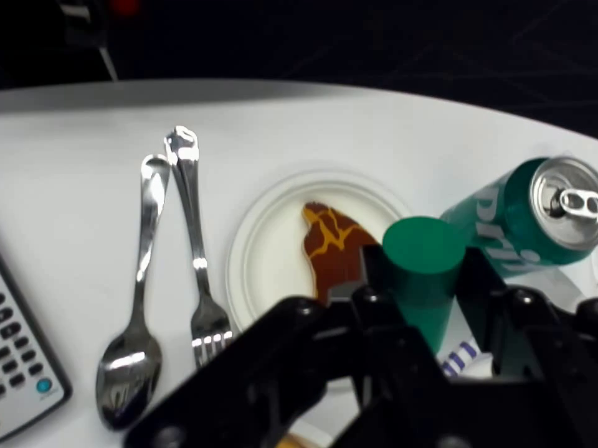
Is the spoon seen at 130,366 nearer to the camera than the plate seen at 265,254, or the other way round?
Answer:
the spoon
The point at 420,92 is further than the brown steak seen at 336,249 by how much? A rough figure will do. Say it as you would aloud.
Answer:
ninety-six centimetres
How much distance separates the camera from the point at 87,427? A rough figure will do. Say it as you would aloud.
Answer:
twenty-nine centimetres
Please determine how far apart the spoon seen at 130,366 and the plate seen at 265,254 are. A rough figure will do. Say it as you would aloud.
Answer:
eleven centimetres
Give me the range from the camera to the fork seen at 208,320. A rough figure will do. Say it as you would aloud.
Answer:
thirty-one centimetres
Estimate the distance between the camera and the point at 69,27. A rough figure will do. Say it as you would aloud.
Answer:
twenty-eight centimetres
